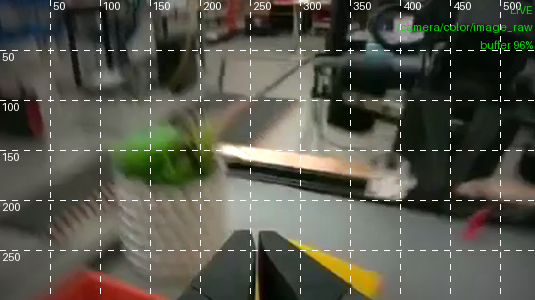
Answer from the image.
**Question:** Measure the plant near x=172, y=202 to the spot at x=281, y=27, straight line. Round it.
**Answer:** Approximately 5.0 m

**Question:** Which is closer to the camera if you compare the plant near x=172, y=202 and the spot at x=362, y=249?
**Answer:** The plant near x=172, y=202

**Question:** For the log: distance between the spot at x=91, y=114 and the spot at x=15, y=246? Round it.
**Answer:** Approximately 2.1 m

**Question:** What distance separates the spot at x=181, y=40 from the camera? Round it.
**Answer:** Approximately 4.5 m

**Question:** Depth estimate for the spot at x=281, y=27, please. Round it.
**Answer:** Approximately 5.3 m

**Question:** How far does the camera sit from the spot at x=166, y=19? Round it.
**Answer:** Approximately 4.7 m

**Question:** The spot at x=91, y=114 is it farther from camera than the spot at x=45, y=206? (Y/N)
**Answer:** Y

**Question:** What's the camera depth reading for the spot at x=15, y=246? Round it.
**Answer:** Approximately 2.0 m

